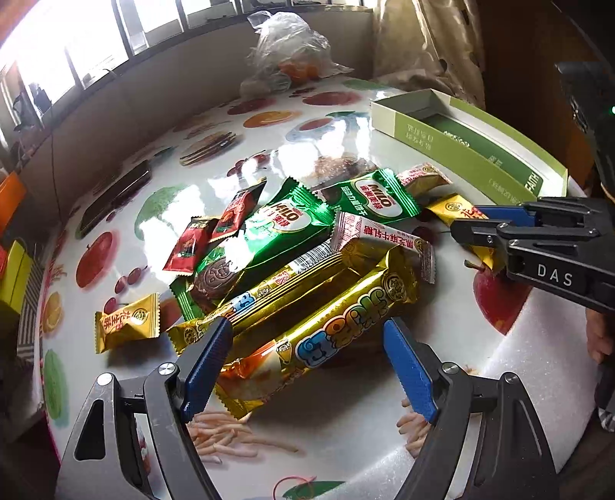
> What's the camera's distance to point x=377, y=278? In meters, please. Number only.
0.12
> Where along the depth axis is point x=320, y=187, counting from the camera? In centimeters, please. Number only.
20
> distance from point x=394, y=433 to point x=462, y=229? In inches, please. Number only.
5
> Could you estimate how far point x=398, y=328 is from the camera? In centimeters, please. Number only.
10
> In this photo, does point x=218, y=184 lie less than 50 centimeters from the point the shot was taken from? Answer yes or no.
Yes
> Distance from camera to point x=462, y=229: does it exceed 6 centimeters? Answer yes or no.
Yes
